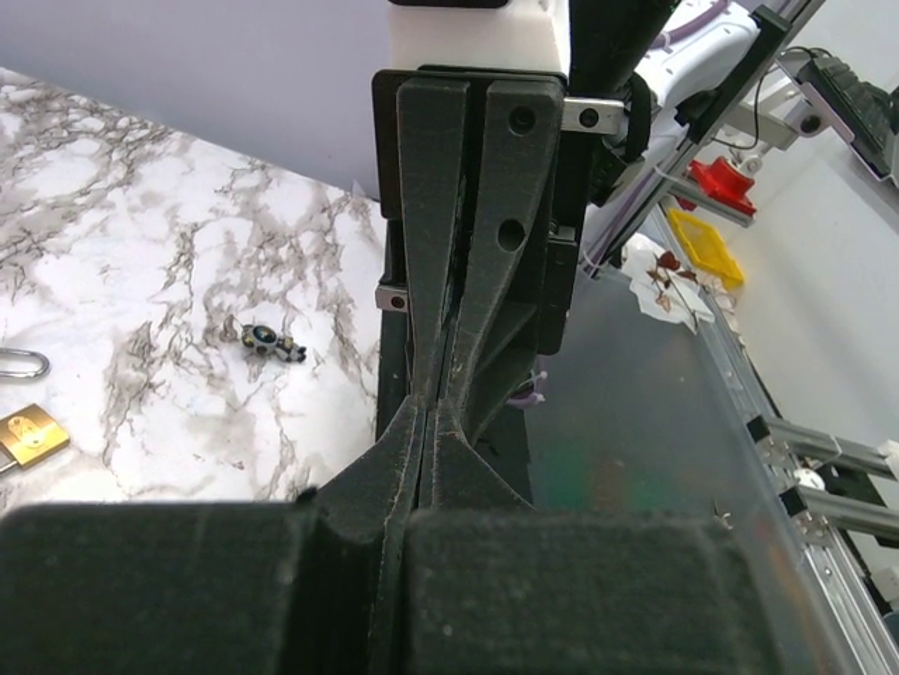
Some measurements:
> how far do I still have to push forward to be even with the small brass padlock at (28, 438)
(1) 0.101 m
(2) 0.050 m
(1)
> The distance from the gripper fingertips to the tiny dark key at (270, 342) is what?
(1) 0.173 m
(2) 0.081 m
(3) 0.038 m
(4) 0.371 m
(4)
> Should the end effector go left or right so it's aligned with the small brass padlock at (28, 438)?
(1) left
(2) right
(1)
